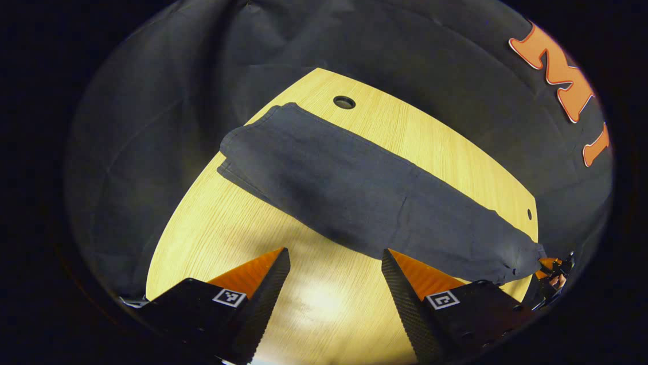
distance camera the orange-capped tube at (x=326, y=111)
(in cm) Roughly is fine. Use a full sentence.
I can't tell, because I don't see any orange-capped tube.
If I'm looking through this camera, how far away is the point at (x=449, y=153) (cm)? Roughly is fine. Use a full sentence.
From where the picture was taken, the point at (x=449, y=153) is about 38 cm away.
Report the depth value at the wooden table at (x=223, y=237). (in cm) Roughly is fine. Use a full sentence.
Judging by eye, the wooden table at (x=223, y=237) is 21 cm from the camera.
what is distance of the point at (x=221, y=193) to the camera
(in cm) Roughly is fine. Use a full sentence.
Seen from the camera, the point at (x=221, y=193) lies at a depth of 24 cm.
